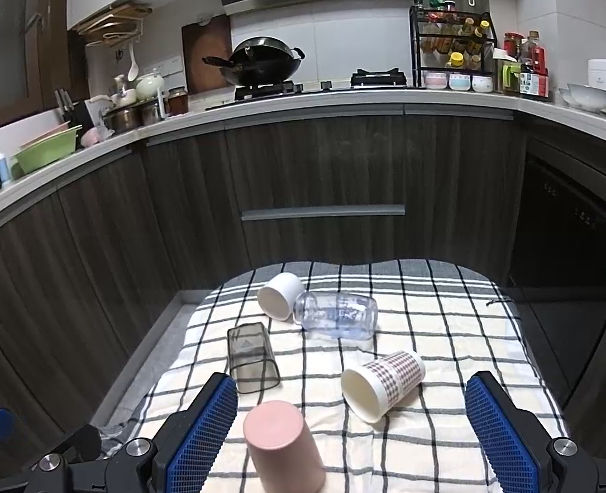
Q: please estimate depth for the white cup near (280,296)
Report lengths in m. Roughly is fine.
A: 0.57
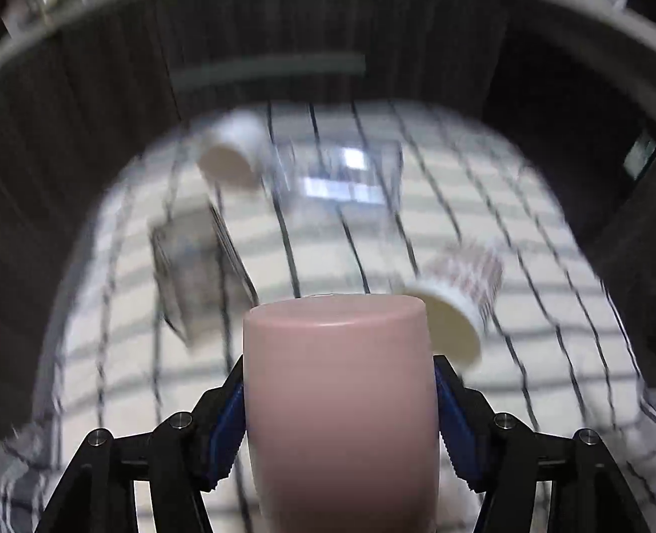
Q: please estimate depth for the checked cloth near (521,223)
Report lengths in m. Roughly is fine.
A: 0.30
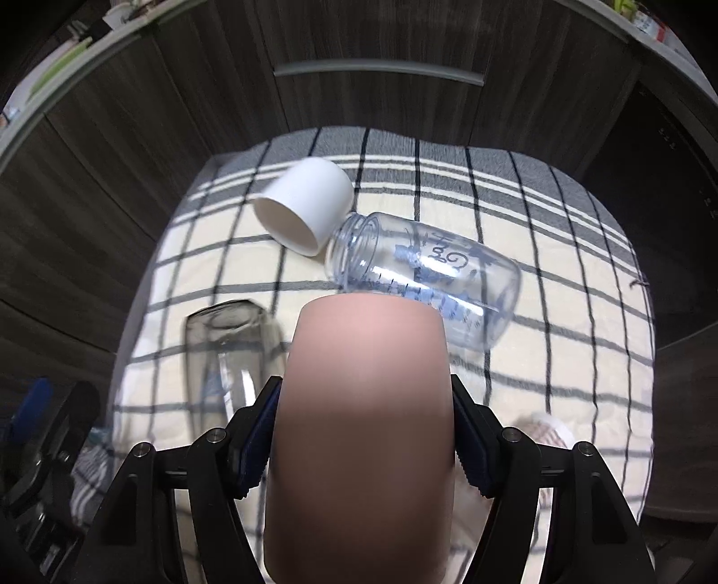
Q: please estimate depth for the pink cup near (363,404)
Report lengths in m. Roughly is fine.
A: 0.07
